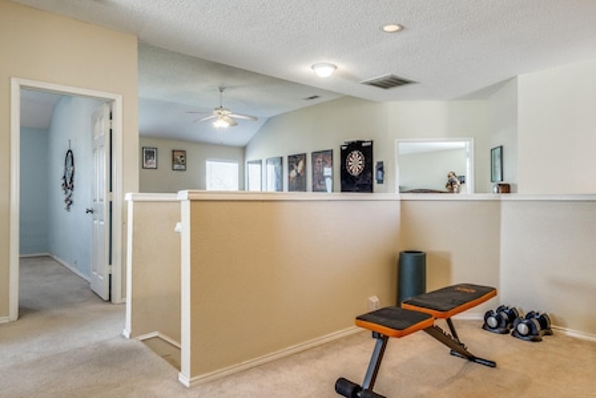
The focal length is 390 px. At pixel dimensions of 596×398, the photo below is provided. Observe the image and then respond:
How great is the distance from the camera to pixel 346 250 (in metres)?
3.11

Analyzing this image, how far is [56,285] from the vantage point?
4.94 meters

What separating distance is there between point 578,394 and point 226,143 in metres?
9.20

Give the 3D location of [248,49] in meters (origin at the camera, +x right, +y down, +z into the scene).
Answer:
(-0.53, -1.63, 4.23)

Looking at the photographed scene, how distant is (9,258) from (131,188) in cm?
114

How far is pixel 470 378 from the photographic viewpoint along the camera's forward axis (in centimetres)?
229

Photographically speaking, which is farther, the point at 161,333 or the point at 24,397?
the point at 161,333

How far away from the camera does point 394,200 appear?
11.5ft

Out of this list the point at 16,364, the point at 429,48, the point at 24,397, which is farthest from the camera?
the point at 429,48

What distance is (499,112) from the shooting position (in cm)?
536

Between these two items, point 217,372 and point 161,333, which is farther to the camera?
point 161,333

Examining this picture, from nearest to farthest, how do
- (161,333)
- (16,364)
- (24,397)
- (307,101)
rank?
(24,397) < (16,364) < (161,333) < (307,101)

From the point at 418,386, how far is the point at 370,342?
27.8 inches

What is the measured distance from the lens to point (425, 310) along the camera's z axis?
2248 millimetres

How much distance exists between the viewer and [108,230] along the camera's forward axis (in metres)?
4.09

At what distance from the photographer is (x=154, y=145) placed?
9.37 m

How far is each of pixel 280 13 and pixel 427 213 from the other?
2.24 metres

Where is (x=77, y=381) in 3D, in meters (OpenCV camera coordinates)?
(-1.28, 1.07, 2.33)

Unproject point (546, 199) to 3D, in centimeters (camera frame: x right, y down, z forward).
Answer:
(216, 0, 324)

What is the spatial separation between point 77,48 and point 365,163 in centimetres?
463

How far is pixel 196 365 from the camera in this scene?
2264 millimetres

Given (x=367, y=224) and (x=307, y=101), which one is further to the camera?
(x=307, y=101)

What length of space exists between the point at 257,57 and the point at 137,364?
3366 mm
